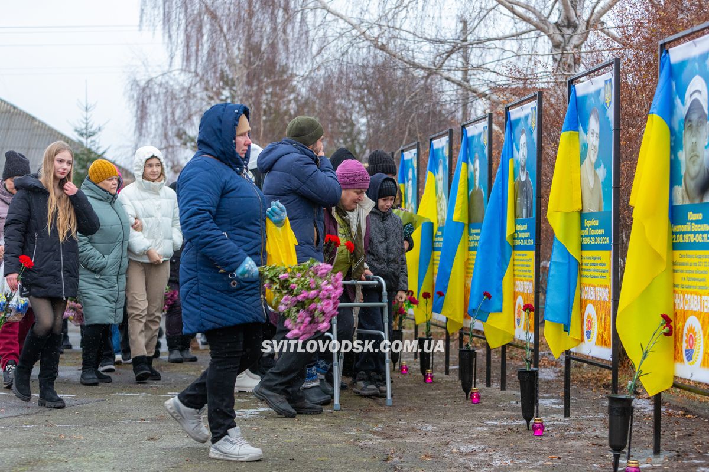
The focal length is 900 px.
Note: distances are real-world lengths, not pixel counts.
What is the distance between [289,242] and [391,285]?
271 centimetres

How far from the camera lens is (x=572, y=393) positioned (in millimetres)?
8047

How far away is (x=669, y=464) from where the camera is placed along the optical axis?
5043 millimetres

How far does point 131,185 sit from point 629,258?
17.9 ft

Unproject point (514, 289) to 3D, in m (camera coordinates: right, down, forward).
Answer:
(1.41, 0.47, 7.88)

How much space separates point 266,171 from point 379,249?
163 centimetres

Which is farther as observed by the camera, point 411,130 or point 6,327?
point 411,130

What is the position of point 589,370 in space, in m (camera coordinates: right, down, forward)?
(2.53, 1.45, 9.65)

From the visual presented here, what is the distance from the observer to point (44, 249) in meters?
7.06

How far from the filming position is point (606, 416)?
6.73m

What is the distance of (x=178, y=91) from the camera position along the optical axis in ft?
95.3

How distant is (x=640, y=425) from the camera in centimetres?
634

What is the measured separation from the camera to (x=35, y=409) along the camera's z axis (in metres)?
6.82

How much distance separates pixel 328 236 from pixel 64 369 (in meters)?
4.03

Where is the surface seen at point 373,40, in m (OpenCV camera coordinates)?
(0.32, -3.40, 15.55)

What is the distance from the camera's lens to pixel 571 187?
262 inches

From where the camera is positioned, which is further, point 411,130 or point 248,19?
point 248,19

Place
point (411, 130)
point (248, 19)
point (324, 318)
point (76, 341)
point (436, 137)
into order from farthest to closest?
point (248, 19) → point (411, 130) → point (76, 341) → point (436, 137) → point (324, 318)

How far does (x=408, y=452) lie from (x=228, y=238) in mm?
1731

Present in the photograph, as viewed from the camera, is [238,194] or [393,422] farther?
[393,422]

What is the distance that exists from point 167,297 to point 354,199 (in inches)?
144

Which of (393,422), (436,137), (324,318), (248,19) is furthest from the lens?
(248,19)

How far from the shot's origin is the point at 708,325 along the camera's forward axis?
4883 millimetres
